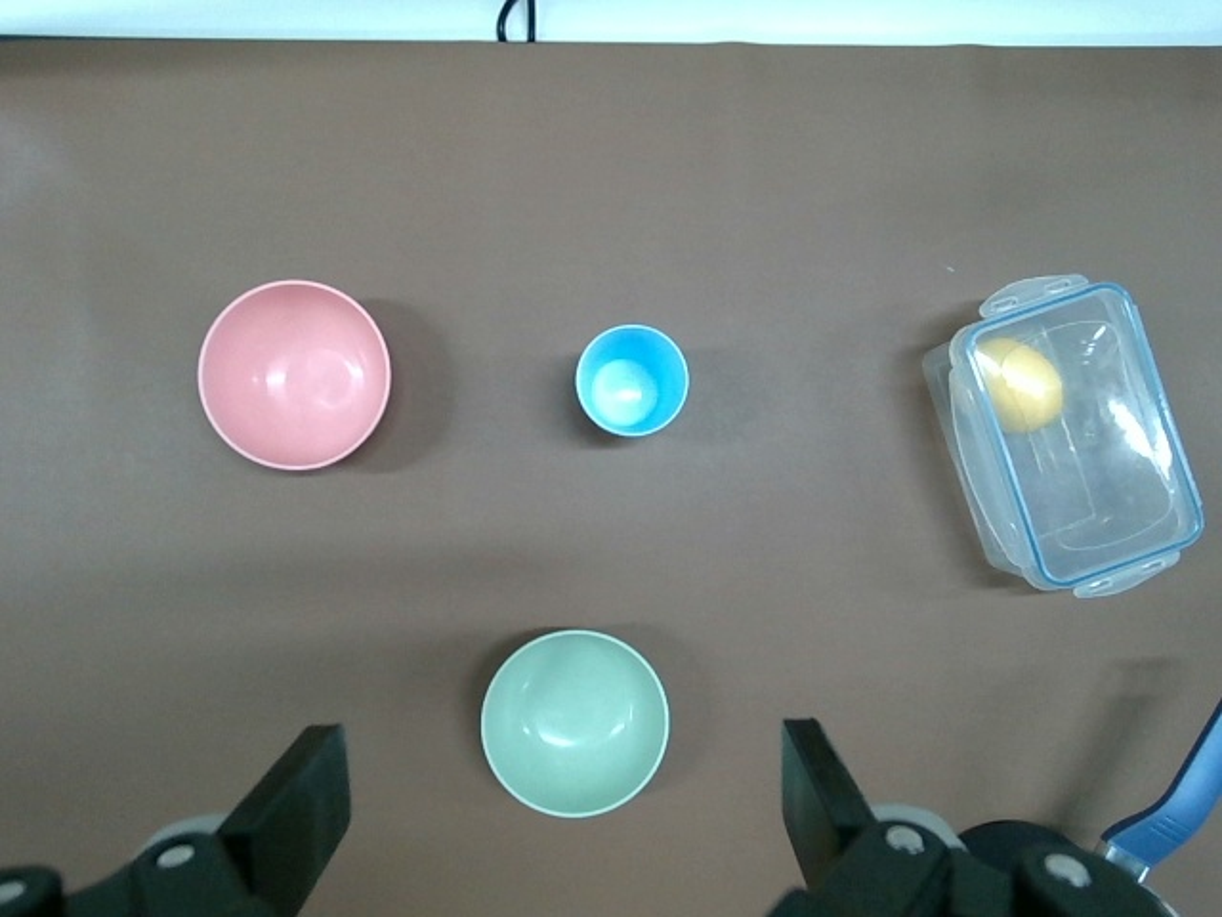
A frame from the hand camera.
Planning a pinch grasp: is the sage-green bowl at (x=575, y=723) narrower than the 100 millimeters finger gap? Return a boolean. false
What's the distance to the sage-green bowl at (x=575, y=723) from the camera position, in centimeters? 57.2 centimeters.
